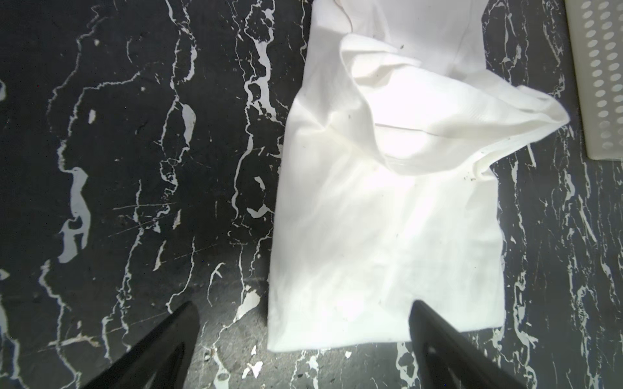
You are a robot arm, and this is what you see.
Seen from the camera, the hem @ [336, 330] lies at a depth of 16.0cm.
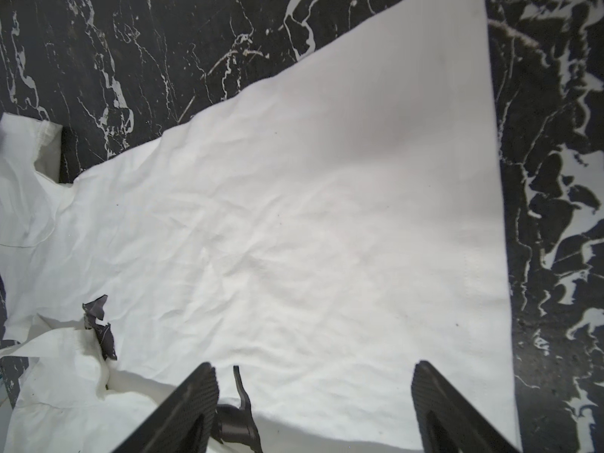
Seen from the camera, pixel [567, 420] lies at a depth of 13.0cm.
